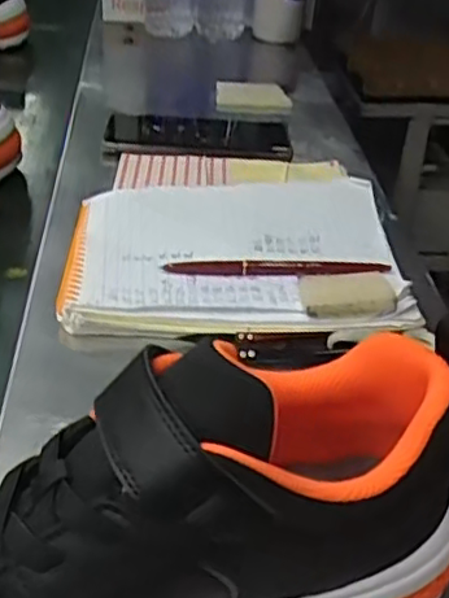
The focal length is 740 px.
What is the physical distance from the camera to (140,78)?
96.4cm

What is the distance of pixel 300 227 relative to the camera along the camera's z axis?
20.20 inches

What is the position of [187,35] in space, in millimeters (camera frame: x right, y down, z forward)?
(-46, -317, 993)

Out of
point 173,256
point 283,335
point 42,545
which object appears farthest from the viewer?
point 173,256

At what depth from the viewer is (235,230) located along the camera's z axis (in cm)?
51.6

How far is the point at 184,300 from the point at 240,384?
0.803ft

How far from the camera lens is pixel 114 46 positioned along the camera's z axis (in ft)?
3.184

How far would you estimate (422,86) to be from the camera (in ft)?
5.819

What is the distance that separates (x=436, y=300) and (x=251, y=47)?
1226mm

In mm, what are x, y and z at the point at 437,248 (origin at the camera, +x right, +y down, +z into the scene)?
(568, -126, 2037)

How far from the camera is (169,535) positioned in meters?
0.197

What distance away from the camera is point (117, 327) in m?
0.424

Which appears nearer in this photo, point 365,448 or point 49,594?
point 49,594

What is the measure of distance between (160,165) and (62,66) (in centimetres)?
39.7

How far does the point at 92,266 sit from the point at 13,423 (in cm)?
13.8

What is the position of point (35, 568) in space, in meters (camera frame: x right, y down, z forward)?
(-0.052, 0.074, 0.195)

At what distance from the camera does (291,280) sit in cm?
47.0

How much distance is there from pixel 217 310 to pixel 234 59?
0.636m

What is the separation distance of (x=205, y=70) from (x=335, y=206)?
556mm

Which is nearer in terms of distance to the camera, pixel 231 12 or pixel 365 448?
pixel 365 448

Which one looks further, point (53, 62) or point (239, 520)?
point (53, 62)

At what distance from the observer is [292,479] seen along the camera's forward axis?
0.676 ft

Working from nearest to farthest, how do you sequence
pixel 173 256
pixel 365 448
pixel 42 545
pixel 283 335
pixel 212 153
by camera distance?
1. pixel 42 545
2. pixel 365 448
3. pixel 283 335
4. pixel 173 256
5. pixel 212 153
